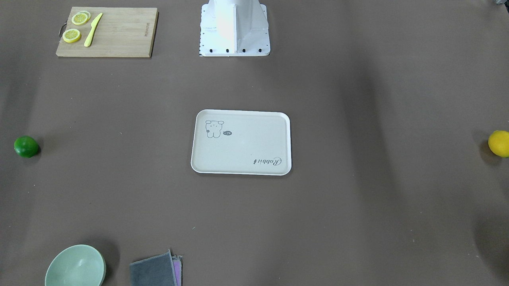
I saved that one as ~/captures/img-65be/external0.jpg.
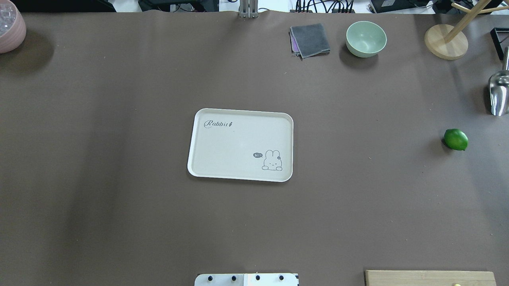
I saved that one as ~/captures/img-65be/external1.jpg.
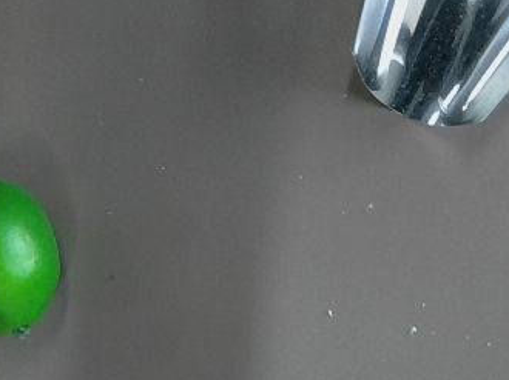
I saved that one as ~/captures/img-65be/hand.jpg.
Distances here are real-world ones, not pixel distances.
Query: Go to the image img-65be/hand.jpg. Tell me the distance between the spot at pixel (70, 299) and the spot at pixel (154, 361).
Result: About 51 millimetres apart.
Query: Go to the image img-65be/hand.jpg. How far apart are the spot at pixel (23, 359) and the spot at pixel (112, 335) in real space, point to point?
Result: Estimated: 45 millimetres.
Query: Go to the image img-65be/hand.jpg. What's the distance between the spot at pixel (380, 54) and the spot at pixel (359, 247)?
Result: Roughly 92 millimetres in a straight line.
